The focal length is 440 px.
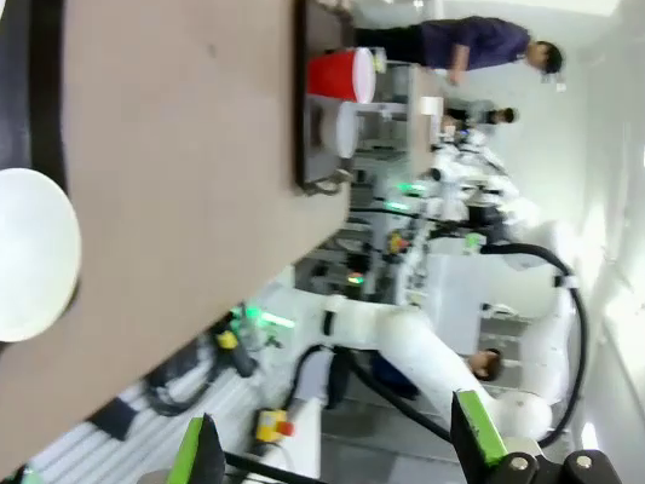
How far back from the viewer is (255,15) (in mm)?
575

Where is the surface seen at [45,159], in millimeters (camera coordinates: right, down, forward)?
(-212, -64, 286)

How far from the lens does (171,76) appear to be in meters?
0.433

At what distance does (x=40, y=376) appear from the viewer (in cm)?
31.2

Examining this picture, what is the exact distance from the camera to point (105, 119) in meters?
0.357

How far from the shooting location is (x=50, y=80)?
10.60 inches

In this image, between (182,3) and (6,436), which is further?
(182,3)

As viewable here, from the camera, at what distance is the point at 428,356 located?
0.871 metres

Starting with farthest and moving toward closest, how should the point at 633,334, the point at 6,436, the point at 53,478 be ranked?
the point at 633,334 > the point at 53,478 > the point at 6,436

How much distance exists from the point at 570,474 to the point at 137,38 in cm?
45.7

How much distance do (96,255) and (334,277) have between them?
2865 mm

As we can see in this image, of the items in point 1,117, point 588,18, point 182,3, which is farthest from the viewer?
point 588,18

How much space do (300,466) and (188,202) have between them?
40.76 inches

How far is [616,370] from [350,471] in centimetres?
220.8

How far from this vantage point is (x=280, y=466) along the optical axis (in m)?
1.038

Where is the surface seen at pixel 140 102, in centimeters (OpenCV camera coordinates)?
(-18.0, -14.0, 39.8)

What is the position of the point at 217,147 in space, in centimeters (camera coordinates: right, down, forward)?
(-13.3, -12.1, 53.9)

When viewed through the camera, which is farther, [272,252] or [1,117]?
[272,252]

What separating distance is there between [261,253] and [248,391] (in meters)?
0.463

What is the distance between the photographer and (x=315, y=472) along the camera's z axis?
1.384 meters

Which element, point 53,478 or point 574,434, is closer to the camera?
point 53,478

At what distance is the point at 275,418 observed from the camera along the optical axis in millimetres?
1054

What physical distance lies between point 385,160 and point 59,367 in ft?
8.005
